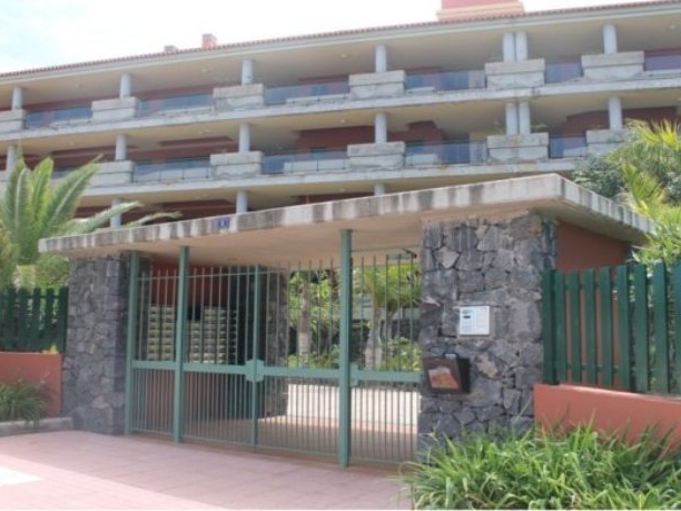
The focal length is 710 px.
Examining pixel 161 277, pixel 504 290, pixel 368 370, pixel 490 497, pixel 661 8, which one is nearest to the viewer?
pixel 490 497

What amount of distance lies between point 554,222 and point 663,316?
166cm

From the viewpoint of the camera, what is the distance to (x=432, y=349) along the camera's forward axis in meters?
7.28

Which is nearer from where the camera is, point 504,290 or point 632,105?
point 504,290

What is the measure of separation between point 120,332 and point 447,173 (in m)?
17.9

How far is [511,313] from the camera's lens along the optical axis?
6803 mm

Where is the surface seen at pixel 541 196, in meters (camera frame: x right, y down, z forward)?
(1.76, -0.52, 6.21)

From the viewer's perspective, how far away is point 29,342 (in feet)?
38.5

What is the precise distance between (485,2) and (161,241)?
28.0 metres

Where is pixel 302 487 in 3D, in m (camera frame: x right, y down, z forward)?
(-0.39, 2.34, 7.19)

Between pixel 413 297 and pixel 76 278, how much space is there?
5818mm

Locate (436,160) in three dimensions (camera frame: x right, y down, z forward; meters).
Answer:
(3.63, -3.56, 26.73)

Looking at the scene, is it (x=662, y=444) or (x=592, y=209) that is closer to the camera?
(x=662, y=444)

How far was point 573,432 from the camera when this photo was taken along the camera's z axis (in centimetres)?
576

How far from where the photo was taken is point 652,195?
1148 centimetres

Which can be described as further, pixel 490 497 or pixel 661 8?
pixel 661 8

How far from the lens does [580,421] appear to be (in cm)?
599

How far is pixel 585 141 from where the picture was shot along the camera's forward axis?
25.1 m

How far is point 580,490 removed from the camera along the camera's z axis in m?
4.91

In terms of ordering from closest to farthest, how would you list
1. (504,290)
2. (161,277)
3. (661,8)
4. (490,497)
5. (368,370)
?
1. (490,497)
2. (504,290)
3. (368,370)
4. (161,277)
5. (661,8)

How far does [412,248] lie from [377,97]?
19.1 metres

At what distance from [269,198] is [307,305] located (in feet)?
72.9

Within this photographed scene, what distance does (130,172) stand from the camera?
30.9 meters
